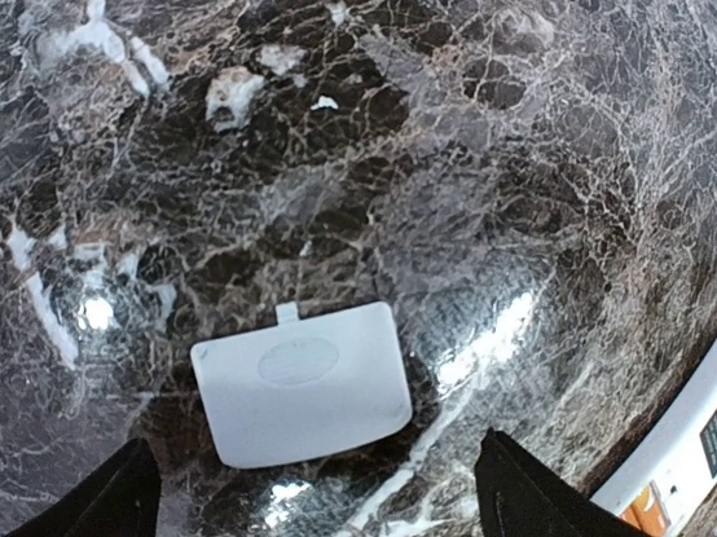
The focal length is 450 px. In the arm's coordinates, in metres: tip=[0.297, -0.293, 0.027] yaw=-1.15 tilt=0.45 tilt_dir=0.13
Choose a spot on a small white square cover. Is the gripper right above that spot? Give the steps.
Small white square cover: pixel (303, 388)
Where the gripper would land: (315, 449)
Gap right in the picture: about -0.002 m
Gap up in the picture: about 0.016 m
Picture right, in the arm's axes = (cos(yaw), sin(yaw)) = (cos(-1.15), sin(-1.15)) = (0.408, -0.913)
Picture up, in the arm's axes = (-sin(yaw), cos(yaw)) = (0.913, 0.408)
Move = gap right * picture right + gap up * picture up = -0.002 * (0.408, -0.913) + 0.016 * (0.913, 0.408) = (0.014, 0.008) m
Goal = tip + move = (0.297, -0.293) + (0.014, 0.008) = (0.311, -0.285) m
Distance to move = sqrt(0.014^2 + 0.008^2) = 0.016 m
Lined up (within 0.02 m)? 0.016 < 0.02, so yes
